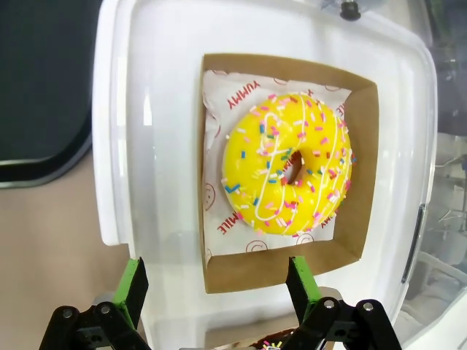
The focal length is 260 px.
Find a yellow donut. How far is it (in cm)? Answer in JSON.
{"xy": [290, 123], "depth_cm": 14.2}
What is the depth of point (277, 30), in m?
0.168
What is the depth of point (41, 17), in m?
0.120
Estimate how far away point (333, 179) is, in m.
0.159
